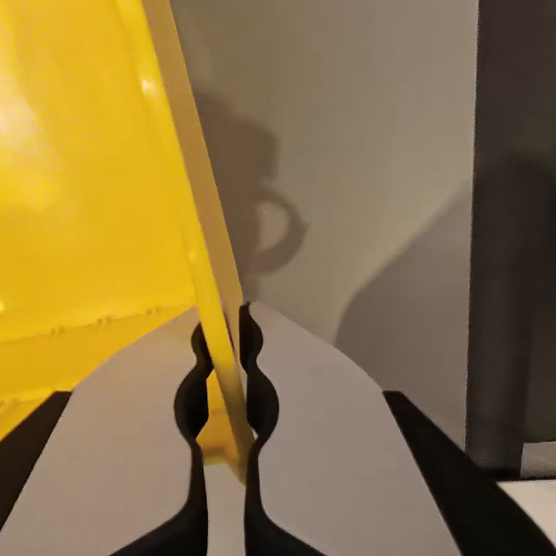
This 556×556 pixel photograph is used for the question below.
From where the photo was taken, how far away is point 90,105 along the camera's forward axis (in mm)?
180

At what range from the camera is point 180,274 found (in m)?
0.199

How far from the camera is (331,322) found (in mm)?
210

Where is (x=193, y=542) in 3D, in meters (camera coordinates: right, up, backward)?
(-0.013, -0.040, -0.068)

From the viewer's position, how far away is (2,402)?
161 mm

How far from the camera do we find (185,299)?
0.201m

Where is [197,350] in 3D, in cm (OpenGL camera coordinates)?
(-1.8, -1.6, -10.4)

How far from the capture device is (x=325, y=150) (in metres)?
0.189

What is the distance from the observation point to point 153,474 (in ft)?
0.236

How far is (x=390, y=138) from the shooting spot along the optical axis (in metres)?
0.188

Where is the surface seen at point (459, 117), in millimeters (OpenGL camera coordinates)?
(61, 52, -186)

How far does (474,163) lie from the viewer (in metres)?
0.191
